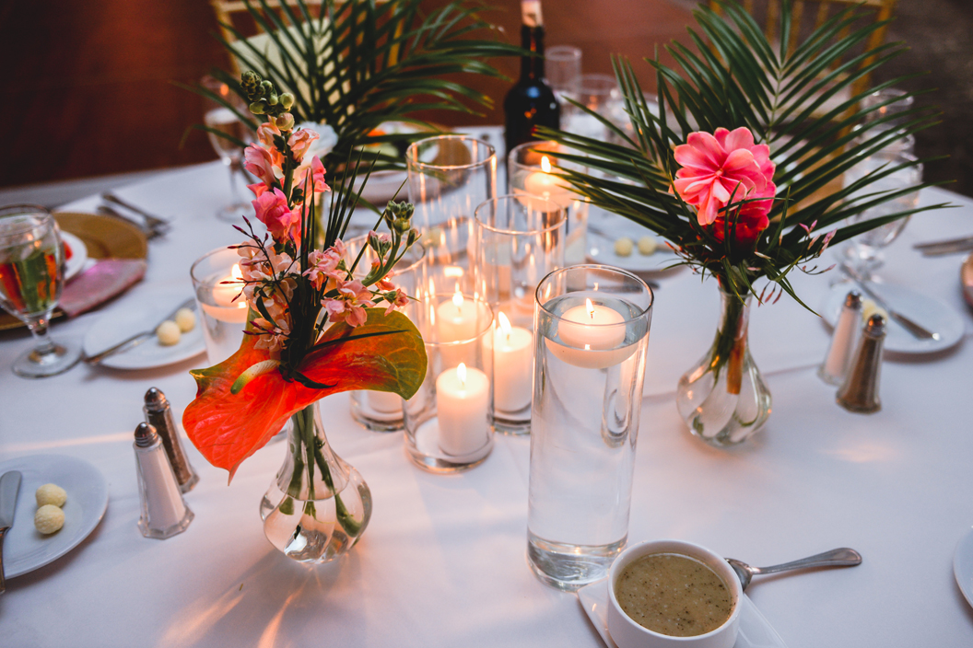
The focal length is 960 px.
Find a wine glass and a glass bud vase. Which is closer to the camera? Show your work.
Wine glass: at (228, 144), depth ~ 128.0 cm
Glass bud vase: at (314, 497), depth ~ 77.8 cm
Comparison: 77.8 < 128.0
Closer: glass bud vase
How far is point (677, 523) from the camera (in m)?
0.838
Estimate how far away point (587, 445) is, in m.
0.732
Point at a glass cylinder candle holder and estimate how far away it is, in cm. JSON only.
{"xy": [584, 420], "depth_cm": 72.5}
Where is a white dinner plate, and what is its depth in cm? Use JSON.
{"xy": [909, 309], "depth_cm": 107.8}
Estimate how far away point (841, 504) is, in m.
0.851
